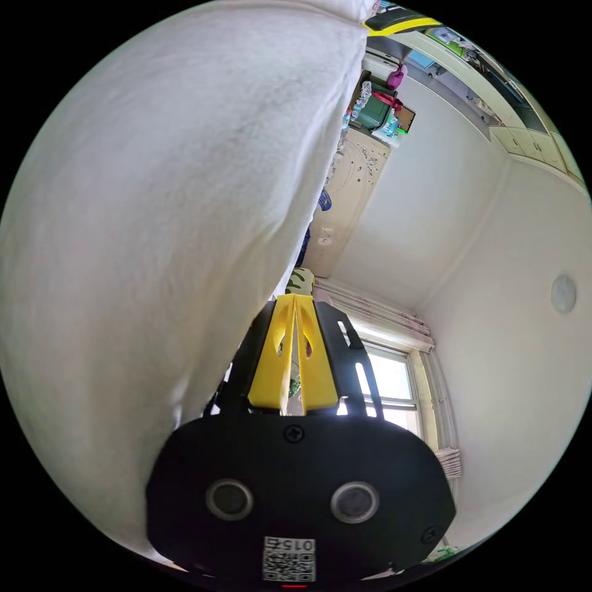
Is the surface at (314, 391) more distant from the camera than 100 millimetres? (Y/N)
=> N
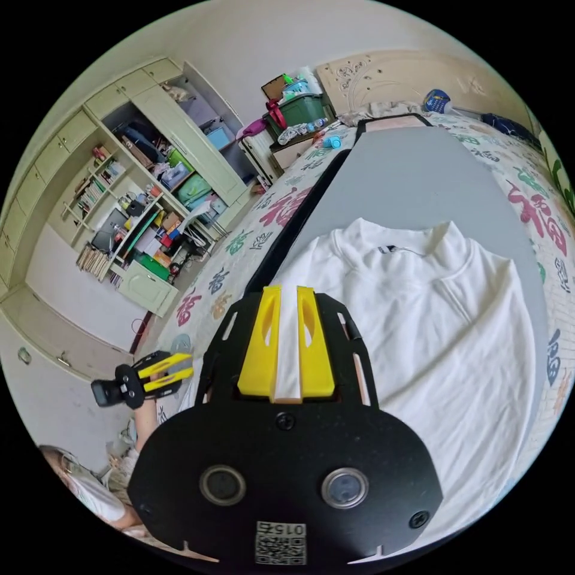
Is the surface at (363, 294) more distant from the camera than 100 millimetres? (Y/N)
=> Y
